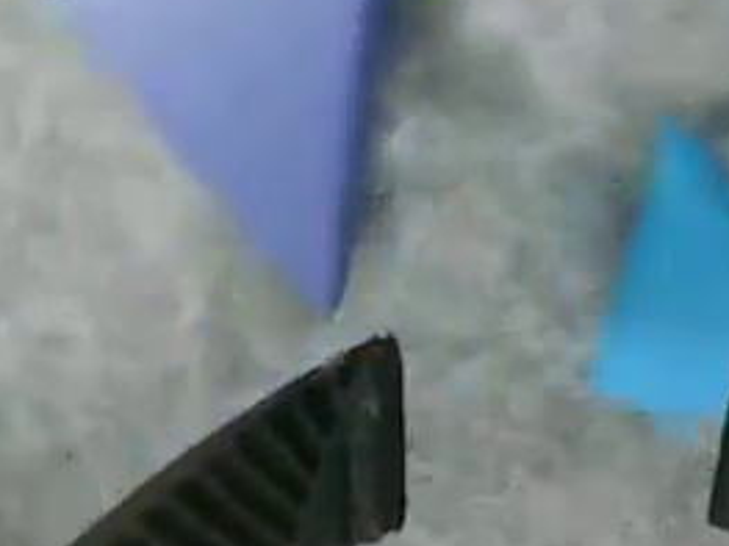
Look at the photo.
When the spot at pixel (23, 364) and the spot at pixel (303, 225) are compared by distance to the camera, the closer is the spot at pixel (303, 225).
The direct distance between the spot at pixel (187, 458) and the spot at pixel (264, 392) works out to 0.059 m.
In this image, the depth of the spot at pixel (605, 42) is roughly 0.128 m.
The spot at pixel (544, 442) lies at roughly 0.161 m from the camera.
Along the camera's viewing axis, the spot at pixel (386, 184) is 0.144 m out.
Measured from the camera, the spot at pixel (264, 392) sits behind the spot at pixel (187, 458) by 0.059 m.
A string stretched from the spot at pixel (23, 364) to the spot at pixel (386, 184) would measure 0.061 m.
